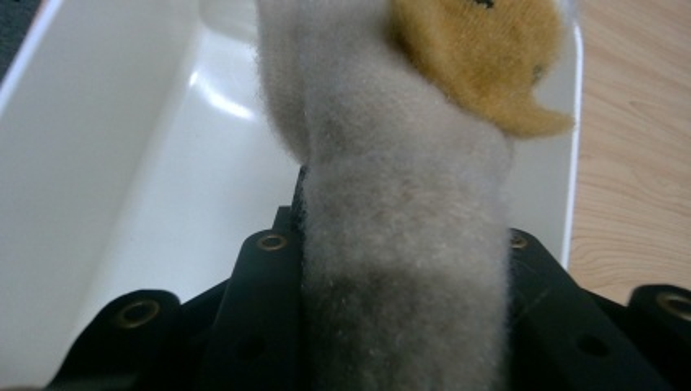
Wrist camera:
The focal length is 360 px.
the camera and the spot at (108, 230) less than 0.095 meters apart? No.
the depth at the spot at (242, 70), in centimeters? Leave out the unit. 22.1
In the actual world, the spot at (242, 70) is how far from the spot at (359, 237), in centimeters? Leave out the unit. 18.7
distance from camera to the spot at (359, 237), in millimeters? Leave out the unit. 68
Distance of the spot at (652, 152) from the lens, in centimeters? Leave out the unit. 31.1
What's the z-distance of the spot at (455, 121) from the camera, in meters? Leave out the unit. 0.078
